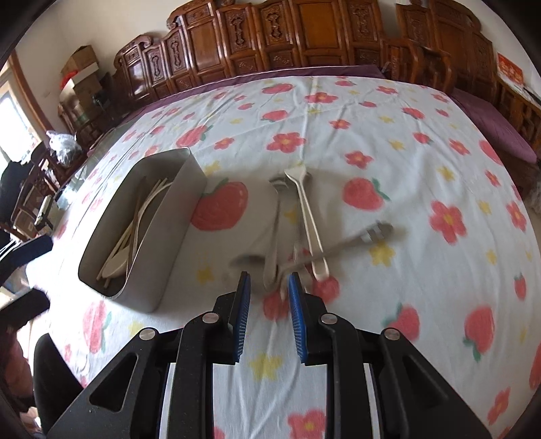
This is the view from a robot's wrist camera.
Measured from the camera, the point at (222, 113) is 40.7 centimetres away.
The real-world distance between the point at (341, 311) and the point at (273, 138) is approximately 26.1 centimetres.
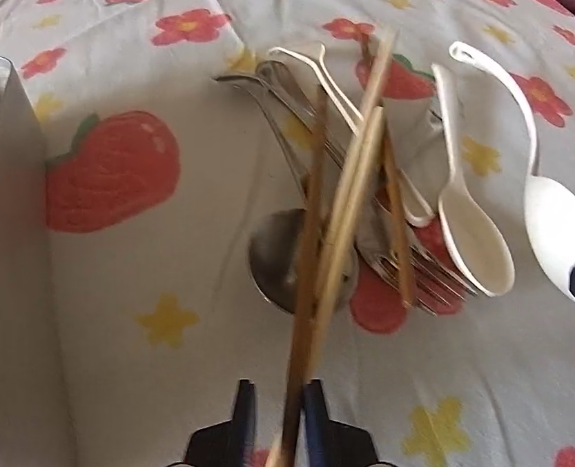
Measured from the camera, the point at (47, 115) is 21.6 centimetres away.
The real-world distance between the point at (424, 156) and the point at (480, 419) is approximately 12.5 centimetres.
